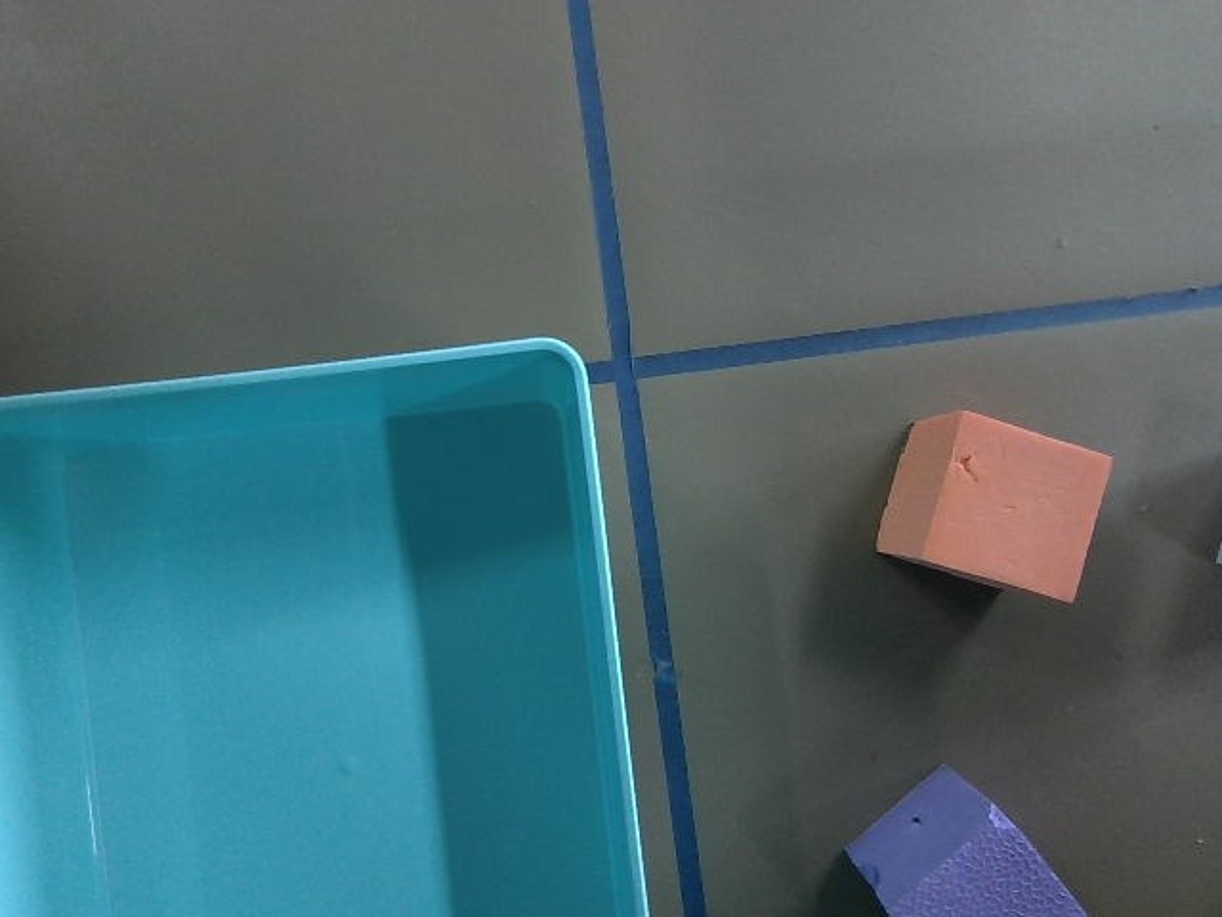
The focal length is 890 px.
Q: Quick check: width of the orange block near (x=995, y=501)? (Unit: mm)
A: 81 millimeters
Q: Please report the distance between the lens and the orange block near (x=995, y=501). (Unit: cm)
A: 34.7 centimeters
